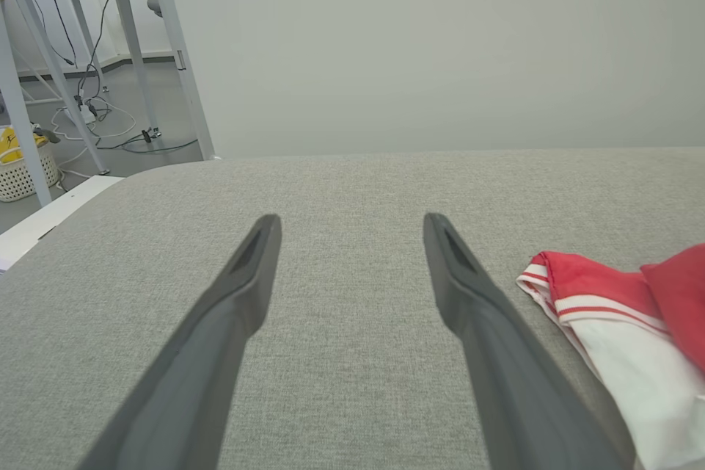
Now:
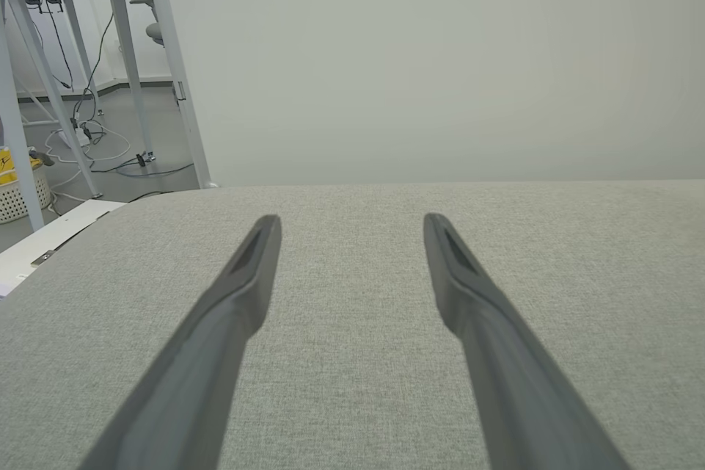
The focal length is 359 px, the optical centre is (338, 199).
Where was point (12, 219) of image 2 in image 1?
[21, 196]
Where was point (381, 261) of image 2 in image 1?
[389, 231]
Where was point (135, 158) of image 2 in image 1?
[141, 135]
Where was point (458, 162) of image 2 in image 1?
[470, 131]
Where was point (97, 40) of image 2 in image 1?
[98, 14]
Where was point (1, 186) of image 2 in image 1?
[8, 163]
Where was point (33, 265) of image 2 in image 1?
[38, 241]
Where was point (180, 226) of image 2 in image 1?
[180, 198]
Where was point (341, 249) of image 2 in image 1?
[347, 219]
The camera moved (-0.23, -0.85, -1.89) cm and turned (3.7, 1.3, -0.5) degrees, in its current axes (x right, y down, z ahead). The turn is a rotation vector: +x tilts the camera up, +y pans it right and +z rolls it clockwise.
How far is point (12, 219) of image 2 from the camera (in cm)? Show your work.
Same point in image 1: (21, 196)
Lens distortion: too large to triangulate
Depth by eye ≈ 122.7 cm
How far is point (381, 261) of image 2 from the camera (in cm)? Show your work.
Same point in image 1: (389, 231)
Lens distortion: small
Without the rotation = (389, 231) rotated by (-3.7, -1.3, 0.5) degrees = (381, 255)
Shift in y = 255 - 261 = -6 px, too small to triangulate
Depth by eye ≈ 32.9 cm
